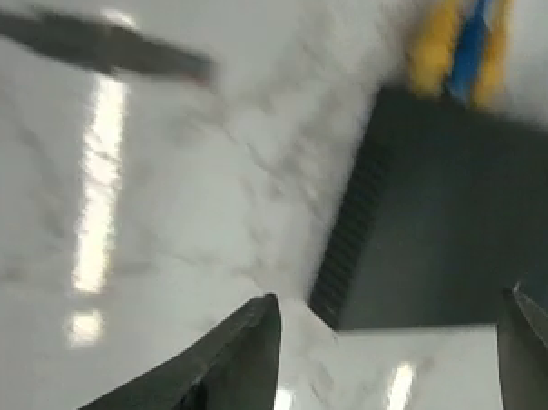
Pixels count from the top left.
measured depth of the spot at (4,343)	24.9 cm
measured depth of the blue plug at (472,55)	27.6 cm
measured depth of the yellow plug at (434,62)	26.8 cm
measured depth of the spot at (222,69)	24.7 cm
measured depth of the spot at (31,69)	21.9 cm
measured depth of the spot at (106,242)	25.2 cm
